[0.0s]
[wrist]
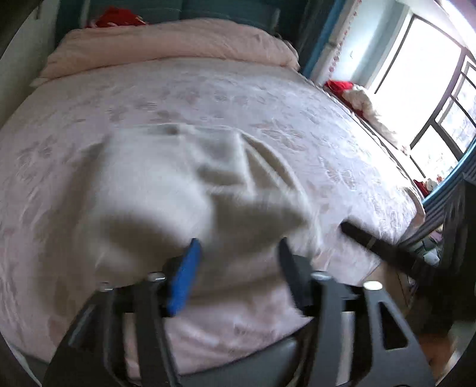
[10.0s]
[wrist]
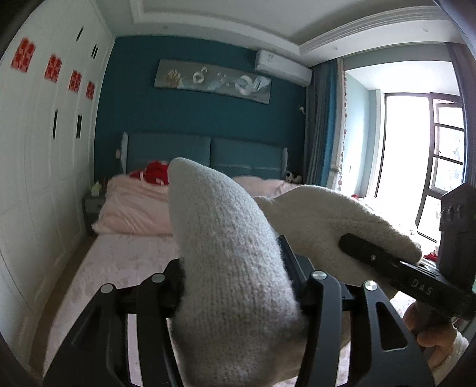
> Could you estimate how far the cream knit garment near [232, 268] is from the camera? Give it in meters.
~0.076 m
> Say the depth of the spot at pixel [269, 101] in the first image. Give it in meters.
~0.559 m
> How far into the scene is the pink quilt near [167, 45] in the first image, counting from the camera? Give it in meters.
~0.635 m
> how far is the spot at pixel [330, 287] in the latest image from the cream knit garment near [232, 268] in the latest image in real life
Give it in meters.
~0.047 m
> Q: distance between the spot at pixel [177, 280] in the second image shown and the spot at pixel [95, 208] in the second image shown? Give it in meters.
~1.902 m
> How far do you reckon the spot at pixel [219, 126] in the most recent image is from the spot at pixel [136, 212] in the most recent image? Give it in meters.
~1.447 m
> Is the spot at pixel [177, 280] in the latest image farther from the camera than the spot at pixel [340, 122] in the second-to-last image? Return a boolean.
false
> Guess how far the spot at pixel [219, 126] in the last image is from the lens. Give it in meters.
~2.020 m
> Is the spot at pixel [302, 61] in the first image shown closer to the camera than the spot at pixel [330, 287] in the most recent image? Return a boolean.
false
